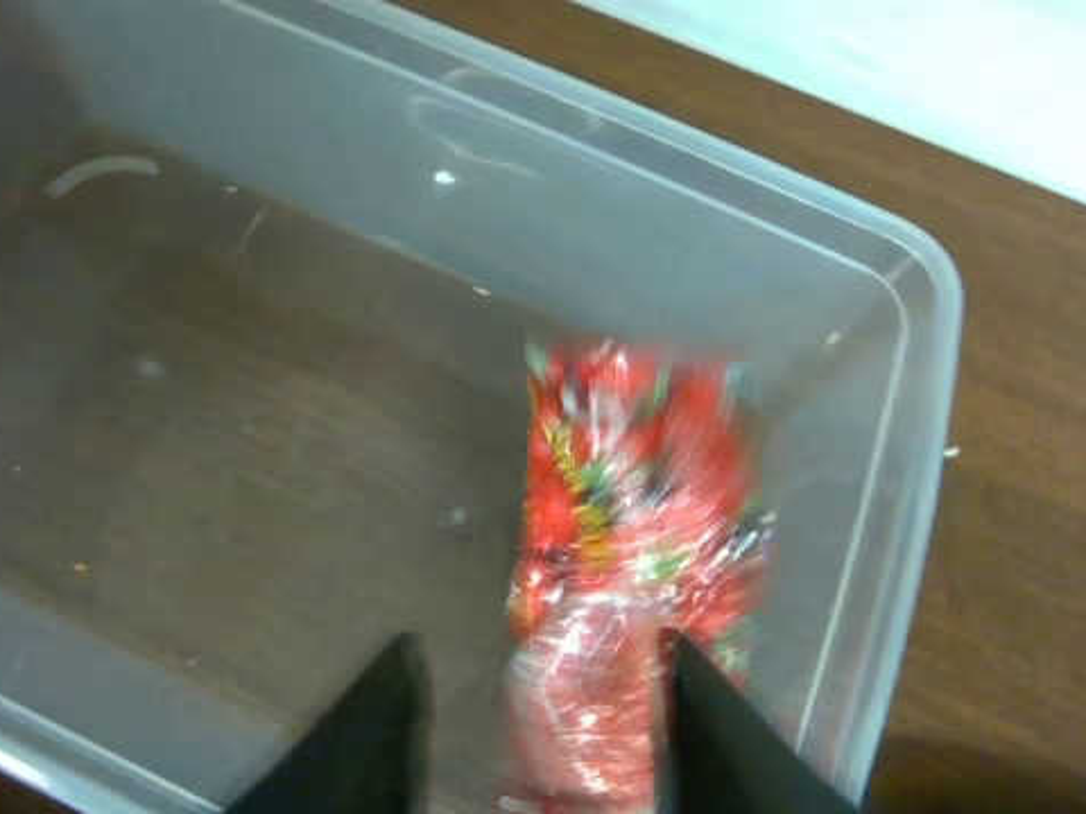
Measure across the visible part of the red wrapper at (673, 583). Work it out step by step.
Actual size ≈ 7.6 cm
Edge pixels: (516, 570), (760, 591)
Size in the image = √((760 − 516)² + (591 − 570)²) = 245 px
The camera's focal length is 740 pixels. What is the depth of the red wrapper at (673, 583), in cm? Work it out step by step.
Distance from the camera = focal length × actual size ÷ size in the image = 740 × 7.6 ÷ 245 = 23.0 cm
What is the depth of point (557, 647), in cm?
21.8
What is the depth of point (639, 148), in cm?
19.9
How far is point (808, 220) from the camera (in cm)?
19.2
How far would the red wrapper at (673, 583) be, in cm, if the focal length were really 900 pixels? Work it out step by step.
Distance from the camera = focal length × actual size ÷ size in the image = 900 × 7.6 ÷ 245 = 27.9 cm
